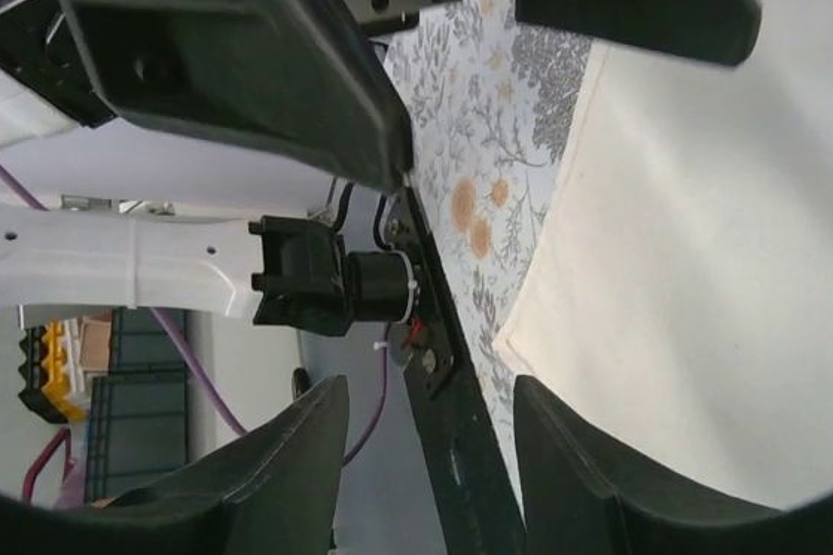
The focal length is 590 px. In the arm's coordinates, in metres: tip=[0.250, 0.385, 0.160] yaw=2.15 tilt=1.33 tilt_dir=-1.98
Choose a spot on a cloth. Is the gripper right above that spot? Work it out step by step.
Cloth: pixel (713, 305)
Where the gripper would land: (791, 379)
Error right in the picture ≈ -0.031 m
Error up in the picture ≈ 0.029 m
Picture right, in the arm's axes = (cos(yaw), sin(yaw)) = (cos(2.15), sin(2.15)) = (-0.547, 0.837)
Picture up, in the arm's axes = (-sin(yaw), cos(yaw)) = (-0.837, -0.547)
Move = error right × picture right + error up × picture up = -0.031 × (-0.547, 0.837) + 0.029 × (-0.837, -0.547) = (-0.007, -0.042) m
New position = tip + move = (0.250, 0.385) + (-0.007, -0.042) = (0.243, 0.343) m
Length of the move = √((-0.007)² + (-0.042)²) = 0.043 m
Lined up (within 0.02 m)? 0.043 ≥ 0.02, so no
